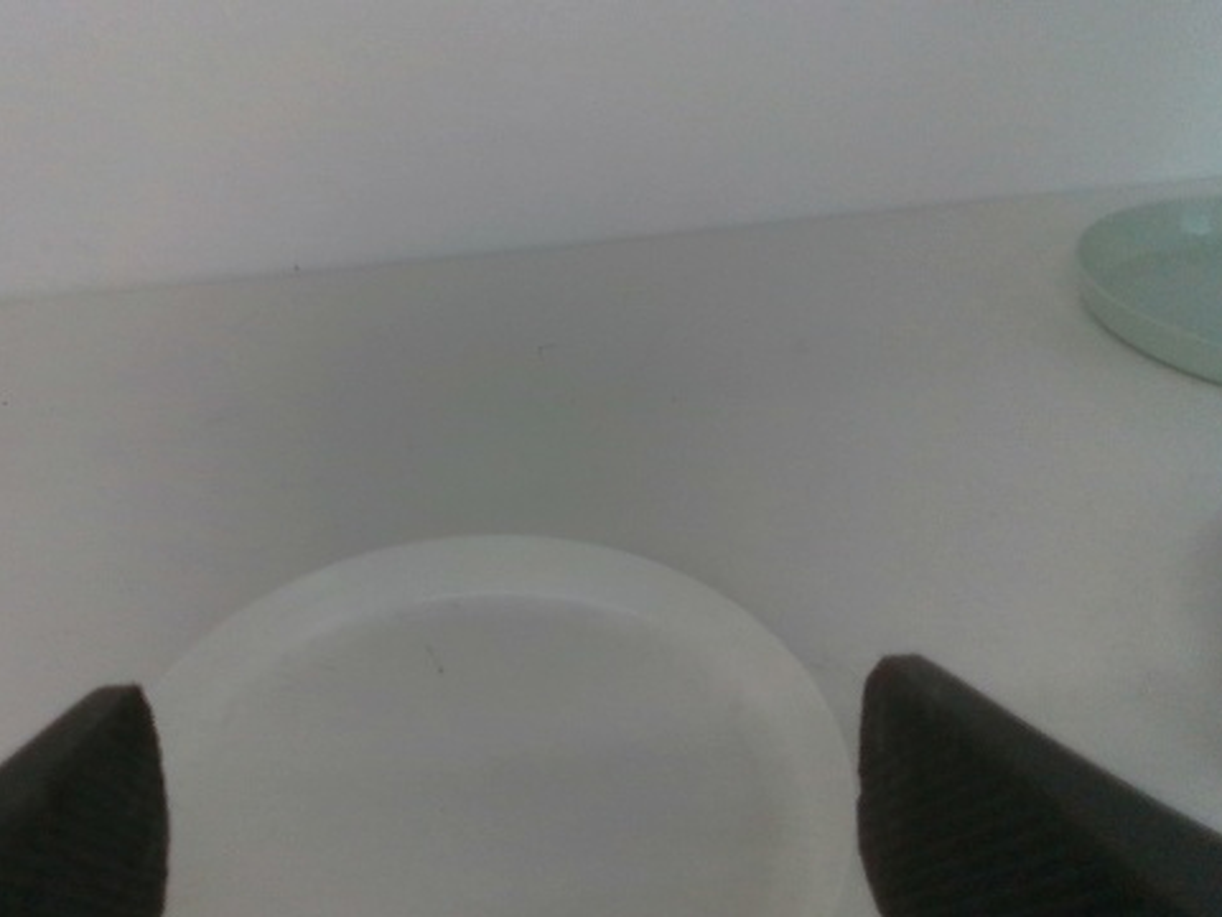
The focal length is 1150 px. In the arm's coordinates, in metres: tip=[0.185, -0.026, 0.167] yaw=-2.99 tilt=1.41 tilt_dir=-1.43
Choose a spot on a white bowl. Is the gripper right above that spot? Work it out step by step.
White bowl: at (484, 714)
Going straight down, the gripper lands: below the picture
Offset right in the picture ≈ -0.004 m
Offset up in the picture ≈ 0.156 m
Picture right, in the arm's axes = (cos(yaw), sin(yaw)) = (cos(-2.99), sin(-2.99)) = (-0.989, -0.151)
Picture up, in the arm's axes = (-sin(yaw), cos(yaw)) = (0.151, -0.989)
Move = offset right × picture right + offset up × picture up = -0.004 × (-0.989, -0.151) + 0.156 × (0.151, -0.989) = (0.028, -0.154) m
Target = tip + move = (0.185, -0.026) + (0.028, -0.154) = (0.213, -0.180) m
Length of the move = √(0.028² + (-0.154)²) = 0.157 m
Lined up (within 0.02 m)? 0.157 ≥ 0.02, so no
